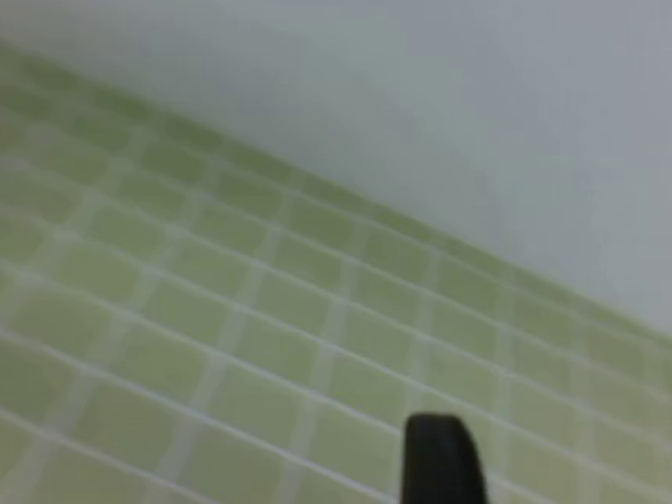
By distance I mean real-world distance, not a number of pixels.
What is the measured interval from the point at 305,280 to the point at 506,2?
0.601ft

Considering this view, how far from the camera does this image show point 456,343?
523 mm

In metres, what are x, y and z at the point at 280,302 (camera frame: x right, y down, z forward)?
(-0.029, 0.027, 0.491)

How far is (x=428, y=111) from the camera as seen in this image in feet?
1.814

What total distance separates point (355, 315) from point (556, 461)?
0.123 metres

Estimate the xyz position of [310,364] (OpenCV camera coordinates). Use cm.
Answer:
(-1.3, 5.5, 46.3)

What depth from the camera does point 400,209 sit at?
0.596 metres

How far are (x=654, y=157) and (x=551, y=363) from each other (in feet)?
0.424

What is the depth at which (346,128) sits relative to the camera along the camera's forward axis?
571mm

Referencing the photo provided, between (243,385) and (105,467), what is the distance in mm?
86

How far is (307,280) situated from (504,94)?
0.506ft

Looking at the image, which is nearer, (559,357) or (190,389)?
(190,389)

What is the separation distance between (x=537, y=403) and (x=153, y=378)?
0.213 meters

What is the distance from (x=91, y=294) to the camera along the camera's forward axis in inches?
17.23

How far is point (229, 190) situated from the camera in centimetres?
55.0

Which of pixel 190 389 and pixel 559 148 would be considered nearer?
pixel 190 389

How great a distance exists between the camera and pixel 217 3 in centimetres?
53.6

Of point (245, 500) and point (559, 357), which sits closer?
point (245, 500)

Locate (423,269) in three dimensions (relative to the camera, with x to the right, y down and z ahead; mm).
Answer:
(52, 11, 563)

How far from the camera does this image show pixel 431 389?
1.599 feet

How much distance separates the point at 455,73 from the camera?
535 millimetres
